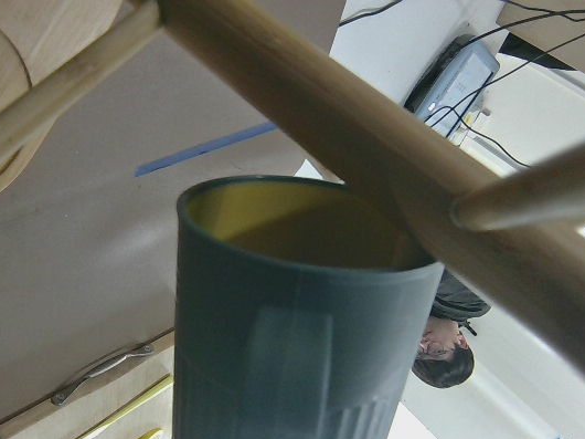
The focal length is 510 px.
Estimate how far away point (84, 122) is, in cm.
32.1
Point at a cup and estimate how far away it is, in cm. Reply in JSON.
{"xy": [300, 320], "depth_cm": 12.3}
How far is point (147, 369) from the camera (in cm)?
60.1
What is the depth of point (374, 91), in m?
0.134
